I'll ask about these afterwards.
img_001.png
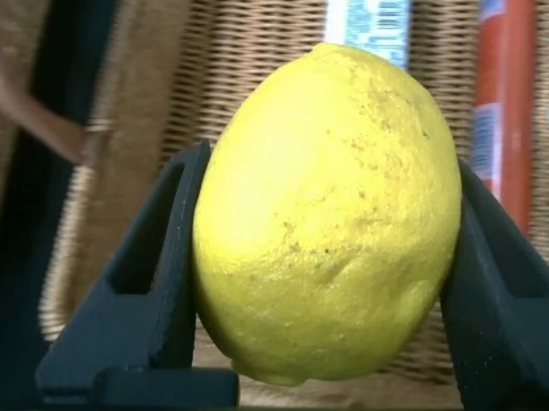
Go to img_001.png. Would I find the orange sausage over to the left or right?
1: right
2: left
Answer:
1
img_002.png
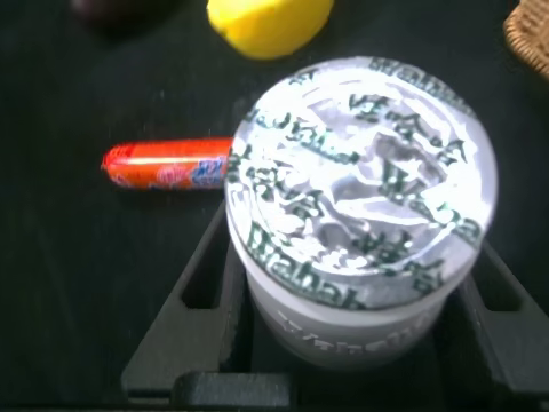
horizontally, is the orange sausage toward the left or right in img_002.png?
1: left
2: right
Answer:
1
